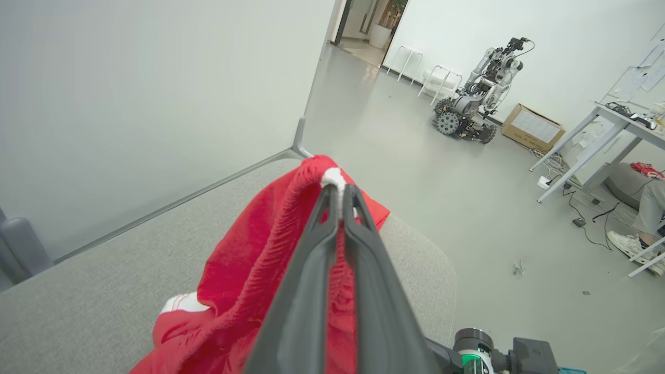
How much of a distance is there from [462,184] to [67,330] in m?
2.080

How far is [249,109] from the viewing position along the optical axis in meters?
0.848

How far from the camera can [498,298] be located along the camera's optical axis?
1176 mm

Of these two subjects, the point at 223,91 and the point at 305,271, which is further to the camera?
the point at 223,91

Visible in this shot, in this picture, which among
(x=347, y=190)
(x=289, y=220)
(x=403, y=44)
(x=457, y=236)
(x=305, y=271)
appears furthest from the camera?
(x=403, y=44)

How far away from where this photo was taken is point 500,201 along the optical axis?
190.1 centimetres

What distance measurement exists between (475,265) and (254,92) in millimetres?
1329

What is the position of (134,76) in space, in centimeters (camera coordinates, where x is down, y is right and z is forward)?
(-20.8, -40.7, 50.3)

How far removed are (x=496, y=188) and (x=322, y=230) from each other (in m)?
2.359

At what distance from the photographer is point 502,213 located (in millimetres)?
1769

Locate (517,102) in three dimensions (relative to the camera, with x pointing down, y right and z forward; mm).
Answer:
(-955, 2311, 3115)

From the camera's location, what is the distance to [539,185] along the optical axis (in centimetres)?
237.8

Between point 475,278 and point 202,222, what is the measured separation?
129.6 centimetres

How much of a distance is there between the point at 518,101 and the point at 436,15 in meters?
1.516

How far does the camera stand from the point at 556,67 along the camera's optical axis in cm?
278.4

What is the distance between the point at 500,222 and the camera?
1677 mm

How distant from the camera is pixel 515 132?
126.47 inches

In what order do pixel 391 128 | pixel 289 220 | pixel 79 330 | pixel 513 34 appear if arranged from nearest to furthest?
pixel 289 220 < pixel 79 330 < pixel 391 128 < pixel 513 34

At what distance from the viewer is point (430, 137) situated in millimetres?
2395

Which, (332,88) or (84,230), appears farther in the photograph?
(332,88)

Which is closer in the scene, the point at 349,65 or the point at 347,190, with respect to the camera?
the point at 347,190

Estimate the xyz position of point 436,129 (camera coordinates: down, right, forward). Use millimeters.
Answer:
(-512, 1081, 2629)

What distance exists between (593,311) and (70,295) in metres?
2.089
